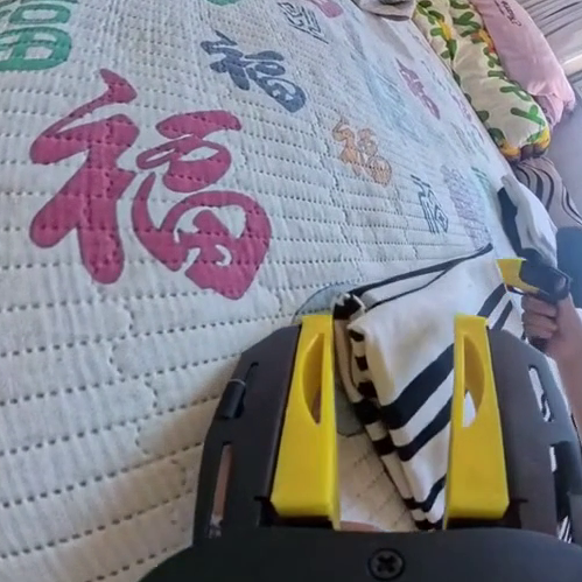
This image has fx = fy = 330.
Which of the spot at (503, 114) or the spot at (168, 478) is the shorter distance from the camera? the spot at (168, 478)
Tell me the distance from the viewpoint to the spot at (163, 307). Give it in centimeters. 13.0 cm
Would the spot at (509, 191) be farther from the viewpoint than the spot at (279, 264)? (Y/N) Y
Check: the spot at (504, 252) nearer than 40 cm to camera? (Y/N) N
In three-dimensional space, how far apart are the spot at (509, 191) and the spot at (168, 478), in centimeters? 76.5 cm
